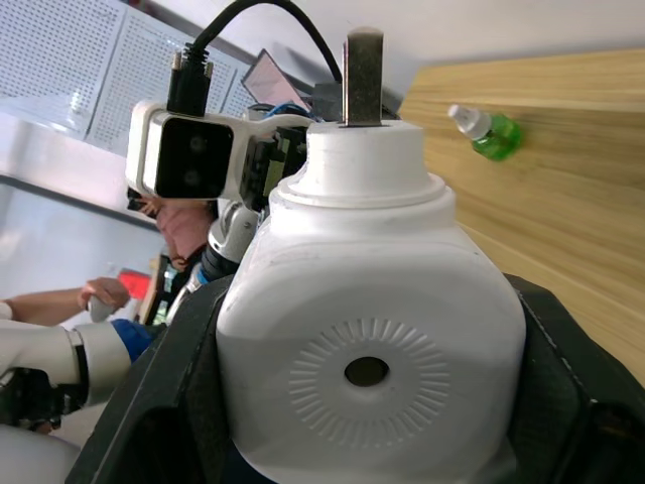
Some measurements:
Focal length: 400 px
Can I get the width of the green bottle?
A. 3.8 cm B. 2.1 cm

A

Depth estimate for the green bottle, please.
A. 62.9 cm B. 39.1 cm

B

